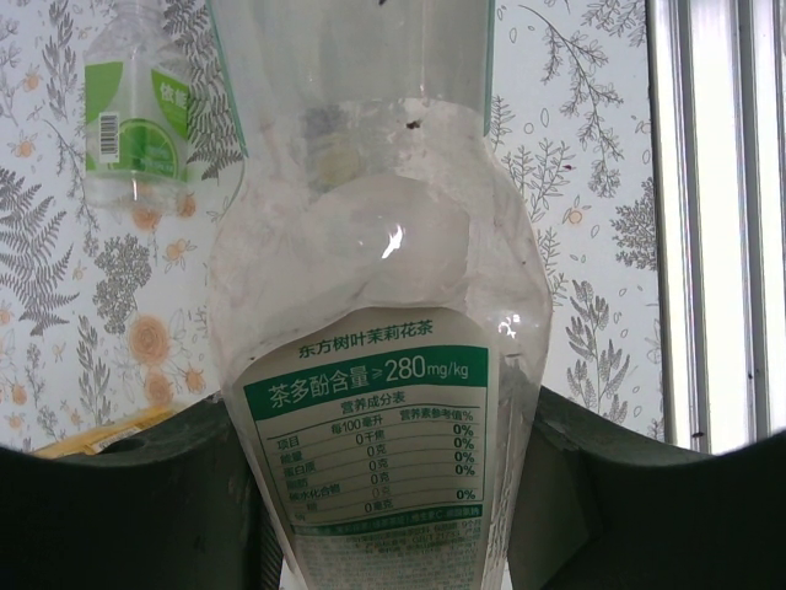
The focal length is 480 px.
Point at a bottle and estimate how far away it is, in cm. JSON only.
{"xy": [138, 98], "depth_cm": 32.5}
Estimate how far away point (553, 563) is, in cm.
7.7
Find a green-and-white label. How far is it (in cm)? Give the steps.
Location: (375, 408)
Opposite edges: (260, 449), (494, 449)
Size in the image = 494 - 260 = 234 px
True size ≈ 4.1 cm
Distance = focal length * true size / size in the image = 480 * 4.1 / 234 = 8.4 cm
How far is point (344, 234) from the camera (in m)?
0.07
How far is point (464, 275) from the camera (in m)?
0.07
